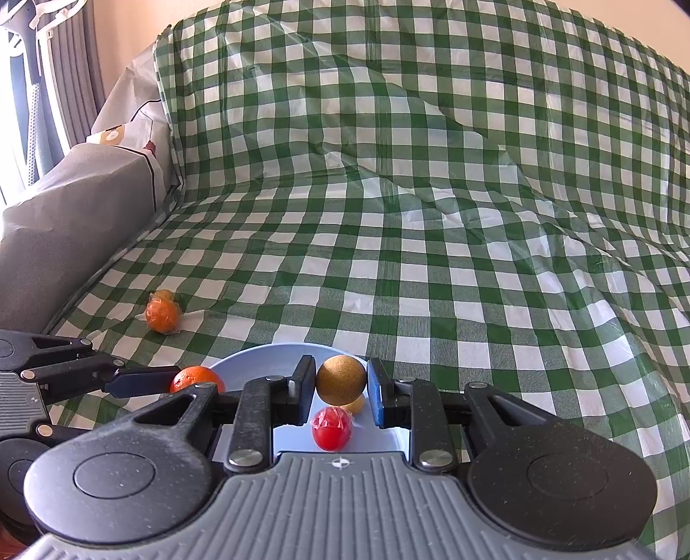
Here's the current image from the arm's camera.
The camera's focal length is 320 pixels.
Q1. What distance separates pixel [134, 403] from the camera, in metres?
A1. 0.248m

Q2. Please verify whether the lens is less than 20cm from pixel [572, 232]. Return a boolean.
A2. False

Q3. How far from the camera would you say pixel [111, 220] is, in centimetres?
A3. 39.8cm

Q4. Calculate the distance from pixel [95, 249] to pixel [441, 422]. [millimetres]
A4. 504mm

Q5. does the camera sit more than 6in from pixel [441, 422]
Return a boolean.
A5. False

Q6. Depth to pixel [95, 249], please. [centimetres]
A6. 37.7cm

